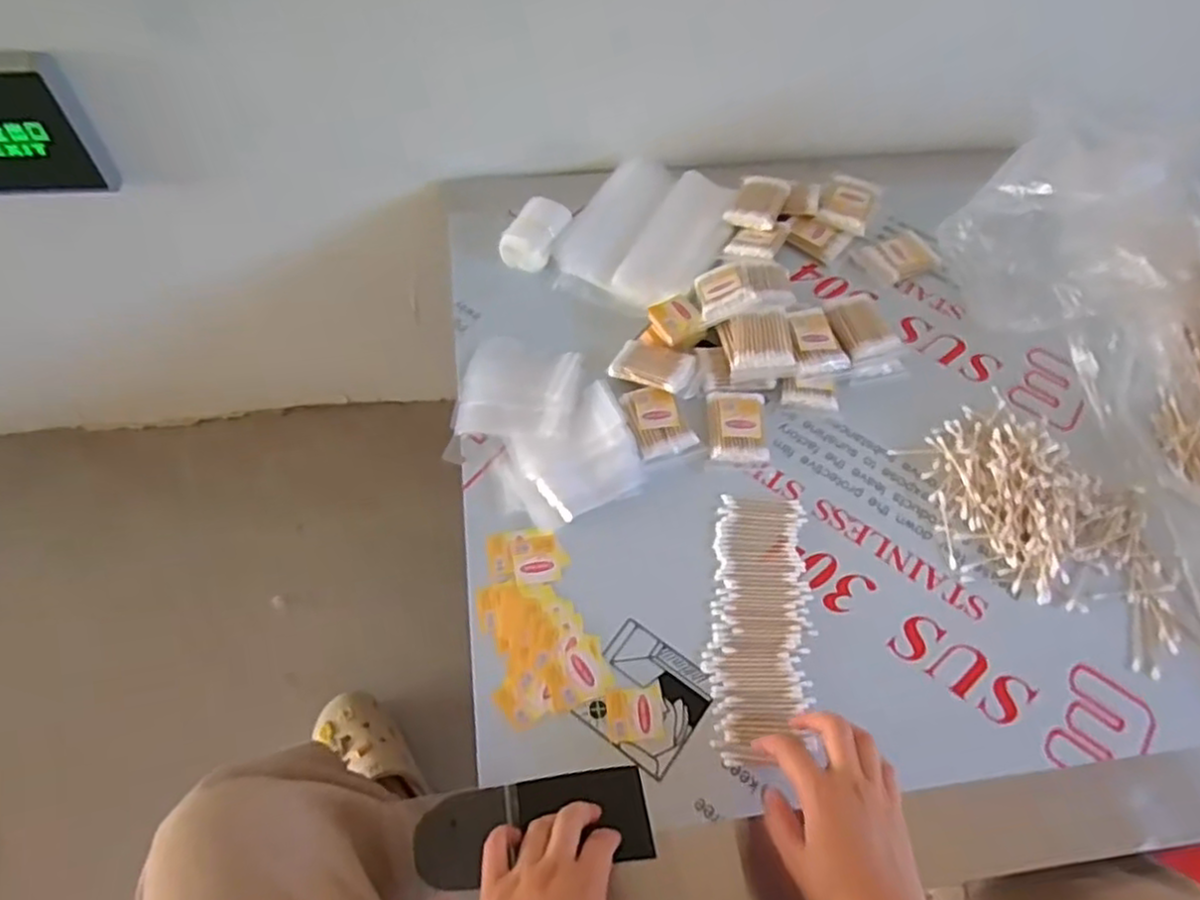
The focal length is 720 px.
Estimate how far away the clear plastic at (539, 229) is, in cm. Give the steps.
Endpoints: (552, 199), (513, 268)
Actual size ~ 8.9 cm
Apparent size = sqrt((552 - 513)**2 + (268 - 199)**2) = 79 px
Depth = focal length * actual size / apparent size = 720 * 8.9 / 79 = 81.1 cm
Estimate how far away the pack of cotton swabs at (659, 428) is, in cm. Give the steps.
Endpoints: (645, 387), (672, 456)
Actual size ~ 7.2 cm
Apparent size = sqrt((672 - 645)**2 + (456 - 387)**2) = 74 px
Depth = focal length * actual size / apparent size = 720 * 7.2 / 74 = 70.1 cm
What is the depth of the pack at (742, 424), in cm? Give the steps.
Endpoints: (737, 392), (737, 464)
Actual size ~ 7.0 cm
Apparent size = 464 - 392 = 72 px
Depth = focal length * actual size / apparent size = 720 * 7.0 / 72 = 70.0 cm
